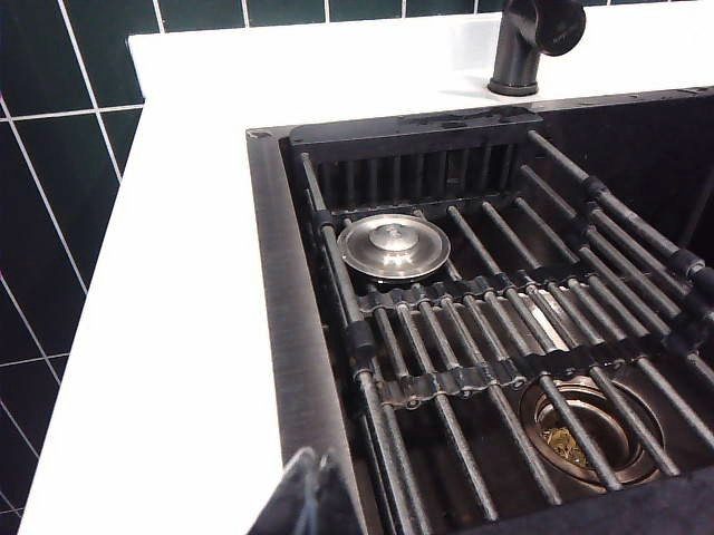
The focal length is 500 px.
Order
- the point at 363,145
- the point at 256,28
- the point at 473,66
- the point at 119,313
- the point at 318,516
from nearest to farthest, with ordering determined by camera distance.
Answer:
the point at 318,516 < the point at 119,313 < the point at 363,145 < the point at 256,28 < the point at 473,66

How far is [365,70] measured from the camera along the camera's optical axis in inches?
20.41

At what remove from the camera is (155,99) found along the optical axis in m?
0.48

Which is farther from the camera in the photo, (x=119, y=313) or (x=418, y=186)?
(x=418, y=186)

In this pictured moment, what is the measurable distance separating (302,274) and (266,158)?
0.479 feet

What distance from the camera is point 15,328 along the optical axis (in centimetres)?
59.2

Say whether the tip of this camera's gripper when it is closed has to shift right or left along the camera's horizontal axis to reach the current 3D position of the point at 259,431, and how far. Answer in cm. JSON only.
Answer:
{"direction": "left", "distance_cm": 3.1}

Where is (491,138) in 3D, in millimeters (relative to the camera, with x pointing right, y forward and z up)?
(103, 420, 108)

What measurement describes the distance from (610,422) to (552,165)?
0.774ft

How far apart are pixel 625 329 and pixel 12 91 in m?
0.54

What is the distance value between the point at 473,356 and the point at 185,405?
174 mm

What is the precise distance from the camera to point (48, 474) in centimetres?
17.7

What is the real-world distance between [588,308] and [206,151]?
0.992ft

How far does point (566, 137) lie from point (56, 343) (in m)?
0.61

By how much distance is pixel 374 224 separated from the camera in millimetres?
406

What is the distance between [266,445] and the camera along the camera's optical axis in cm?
18.5

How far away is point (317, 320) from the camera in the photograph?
0.23m

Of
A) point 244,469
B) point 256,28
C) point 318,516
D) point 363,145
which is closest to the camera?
point 318,516

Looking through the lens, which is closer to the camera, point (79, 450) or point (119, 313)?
point (79, 450)

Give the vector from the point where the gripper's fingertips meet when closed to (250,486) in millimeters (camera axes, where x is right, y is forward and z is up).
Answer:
(-30, 78, -36)

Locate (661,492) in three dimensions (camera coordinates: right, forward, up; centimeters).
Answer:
(9.4, 16.3, -7.2)

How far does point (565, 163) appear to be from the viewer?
376 mm

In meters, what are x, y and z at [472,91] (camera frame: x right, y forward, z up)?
(0.104, 0.499, 0.174)

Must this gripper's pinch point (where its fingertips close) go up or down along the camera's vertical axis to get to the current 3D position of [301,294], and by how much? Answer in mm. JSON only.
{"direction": "up", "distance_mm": 25}

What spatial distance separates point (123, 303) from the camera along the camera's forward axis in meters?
0.25

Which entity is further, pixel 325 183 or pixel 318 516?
pixel 325 183

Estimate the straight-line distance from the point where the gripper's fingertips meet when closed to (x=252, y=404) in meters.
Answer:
0.11
